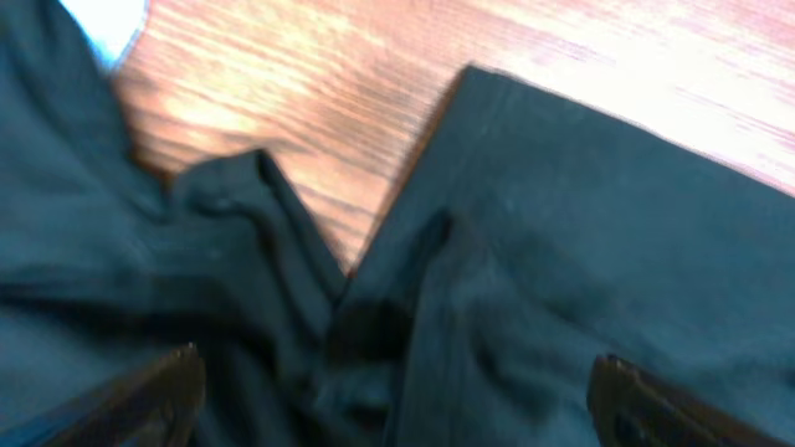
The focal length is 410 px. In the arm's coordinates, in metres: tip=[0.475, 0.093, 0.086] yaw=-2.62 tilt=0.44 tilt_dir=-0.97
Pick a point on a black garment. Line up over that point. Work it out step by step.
Black garment: at (575, 243)
Spot straight below the gripper: (404, 296)
Gap right in the picture ~ 0.077 m
Gap up in the picture ~ 0.025 m
Picture right, in the arm's axes = (cos(yaw), sin(yaw)) = (cos(-2.62), sin(-2.62)) = (-0.867, -0.498)
Picture up, in the arm's axes = (-sin(yaw), cos(yaw)) = (0.498, -0.867)
Move = gap right * picture right + gap up * picture up = 0.077 * (-0.867, -0.498) + 0.025 * (0.498, -0.867) = (-0.054, -0.060) m
New position = tip + move = (0.475, 0.093) + (-0.054, -0.060) = (0.421, 0.033) m
Distance to move = sqrt((-0.054)**2 + (-0.060)**2) = 0.081 m
Already lined up (within 0.02 m)? 0.081 >= 0.02, so no
